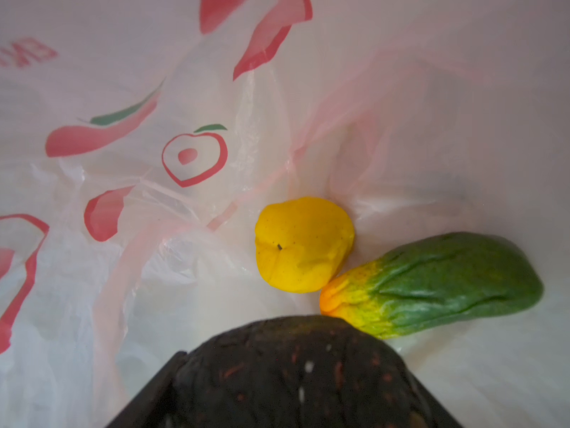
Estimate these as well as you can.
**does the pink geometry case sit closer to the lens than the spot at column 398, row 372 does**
not in frame

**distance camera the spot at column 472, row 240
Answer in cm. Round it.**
13 cm

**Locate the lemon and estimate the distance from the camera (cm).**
column 303, row 244, 17 cm

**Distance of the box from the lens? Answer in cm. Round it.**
not in this picture

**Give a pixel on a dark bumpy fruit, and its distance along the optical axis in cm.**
column 291, row 363, 7 cm

